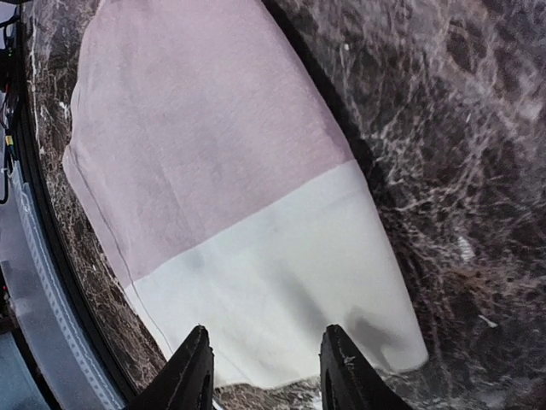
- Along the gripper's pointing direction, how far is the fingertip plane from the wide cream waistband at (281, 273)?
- 2.5 cm
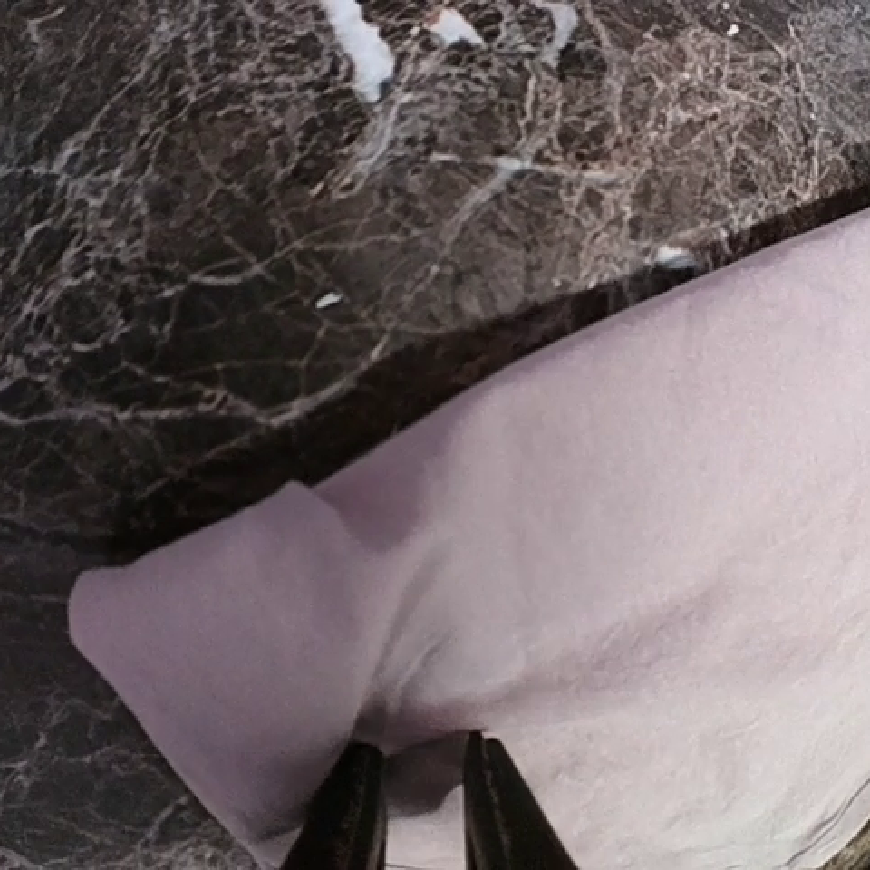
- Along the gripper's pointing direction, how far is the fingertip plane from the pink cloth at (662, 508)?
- 1.7 cm
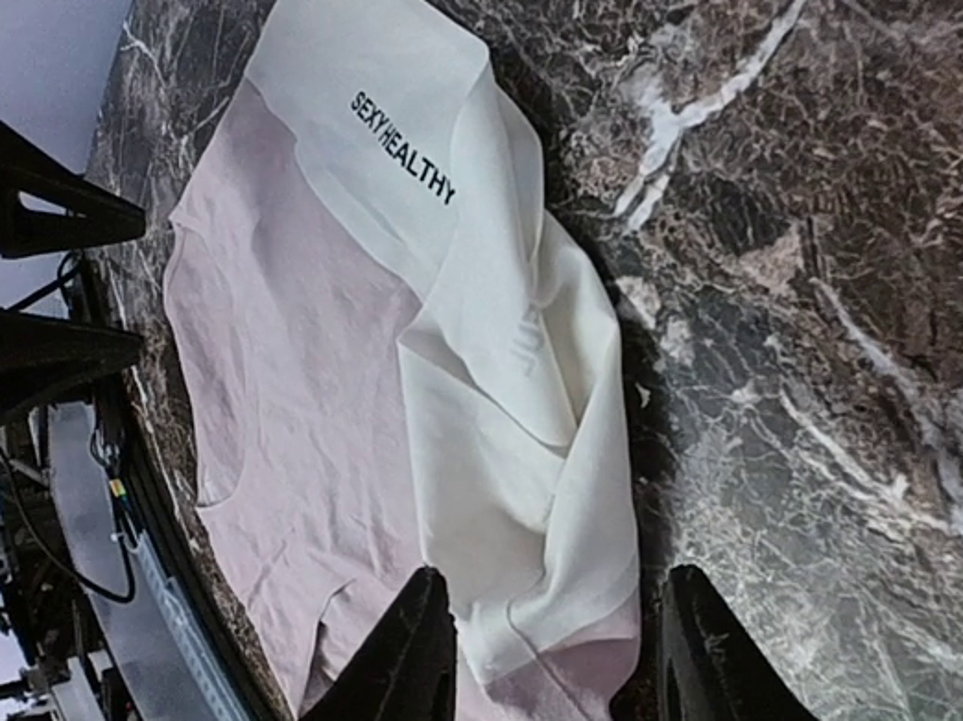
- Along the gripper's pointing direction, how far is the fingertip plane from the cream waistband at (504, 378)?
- 6.9 cm
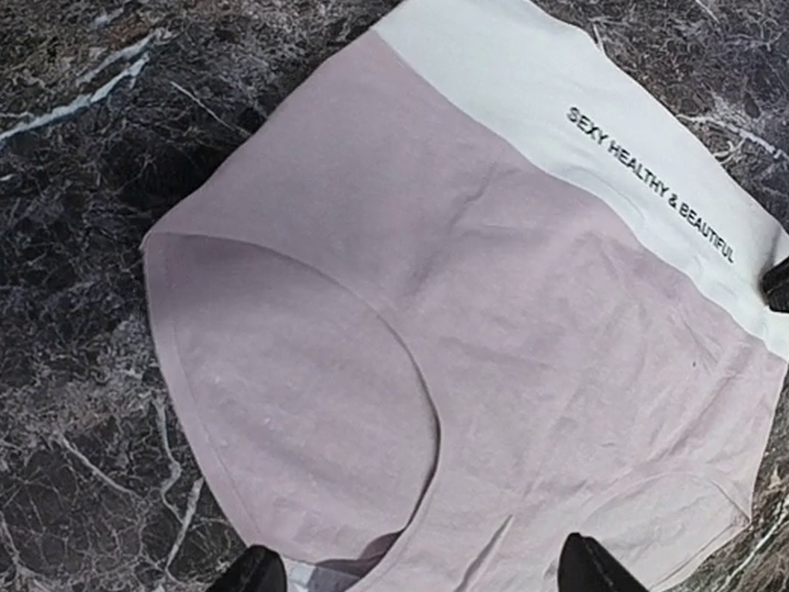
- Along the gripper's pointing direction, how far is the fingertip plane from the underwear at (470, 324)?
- 12.0 cm
